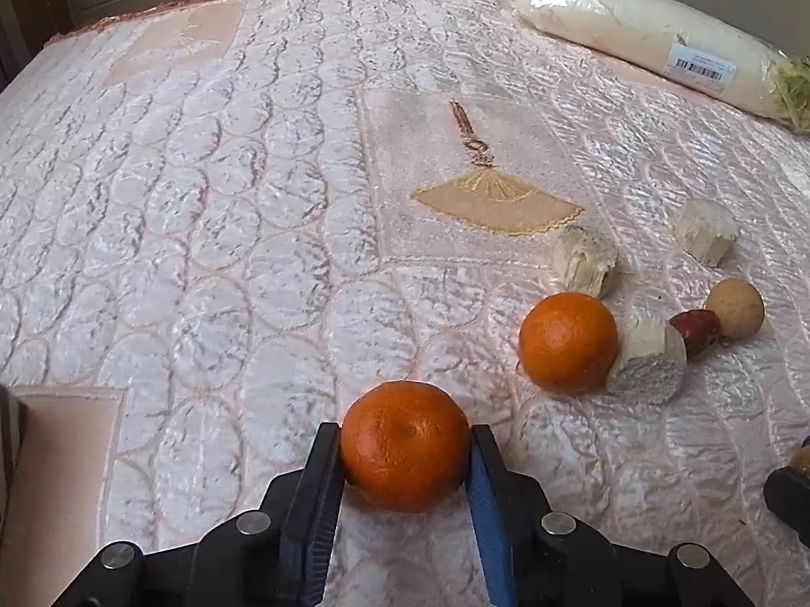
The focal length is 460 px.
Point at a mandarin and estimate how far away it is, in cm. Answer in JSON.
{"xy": [408, 448], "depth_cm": 10.4}
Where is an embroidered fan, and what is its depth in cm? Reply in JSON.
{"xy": [498, 200], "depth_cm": 19.2}
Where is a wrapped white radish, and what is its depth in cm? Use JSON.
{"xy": [658, 47], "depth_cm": 26.4}
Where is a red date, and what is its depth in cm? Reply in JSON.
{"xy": [693, 330], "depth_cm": 14.4}
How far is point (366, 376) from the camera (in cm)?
14.4
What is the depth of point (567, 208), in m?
0.193
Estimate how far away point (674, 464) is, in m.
0.131
